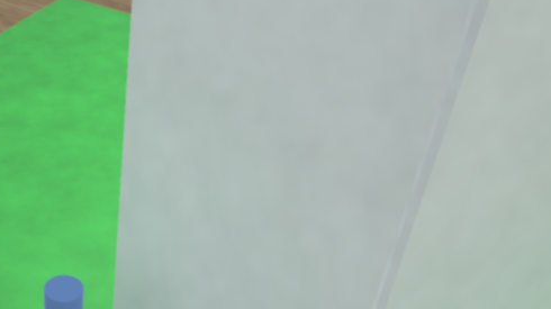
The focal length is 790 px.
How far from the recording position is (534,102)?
408 mm

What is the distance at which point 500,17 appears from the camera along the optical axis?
0.35m

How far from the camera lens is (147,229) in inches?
24.40

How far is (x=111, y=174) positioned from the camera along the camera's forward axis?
1.11 m

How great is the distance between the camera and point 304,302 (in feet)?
1.57

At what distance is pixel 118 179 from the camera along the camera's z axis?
3.608 ft

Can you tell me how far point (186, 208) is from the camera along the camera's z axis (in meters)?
0.56

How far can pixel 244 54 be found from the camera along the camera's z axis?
46.5 cm

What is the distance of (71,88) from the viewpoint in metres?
1.29
